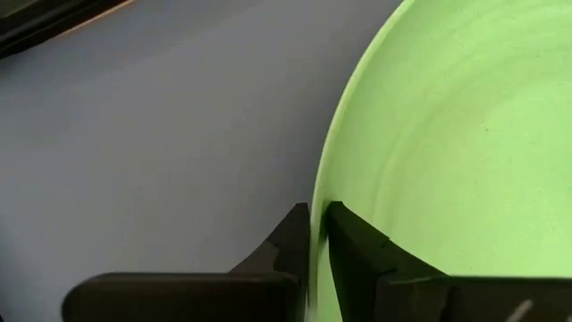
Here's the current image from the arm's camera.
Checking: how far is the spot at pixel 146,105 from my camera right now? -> About 12.5 cm
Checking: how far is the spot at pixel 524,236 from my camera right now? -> About 13.0 cm
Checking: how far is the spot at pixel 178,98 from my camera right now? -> About 12.6 cm
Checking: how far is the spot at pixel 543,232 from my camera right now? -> About 13.0 cm
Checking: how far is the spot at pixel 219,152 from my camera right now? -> About 12.7 cm
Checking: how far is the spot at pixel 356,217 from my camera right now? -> About 9.1 cm
